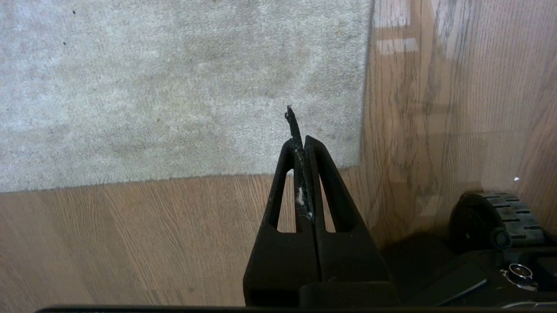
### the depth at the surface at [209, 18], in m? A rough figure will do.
around 0.40 m

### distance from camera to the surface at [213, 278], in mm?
around 613 mm

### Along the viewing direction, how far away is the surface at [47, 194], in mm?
around 540 mm

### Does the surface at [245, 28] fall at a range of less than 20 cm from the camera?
no

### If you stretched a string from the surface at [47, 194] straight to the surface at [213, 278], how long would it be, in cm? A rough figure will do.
around 37 cm

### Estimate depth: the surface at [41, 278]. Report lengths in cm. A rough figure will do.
around 63 cm

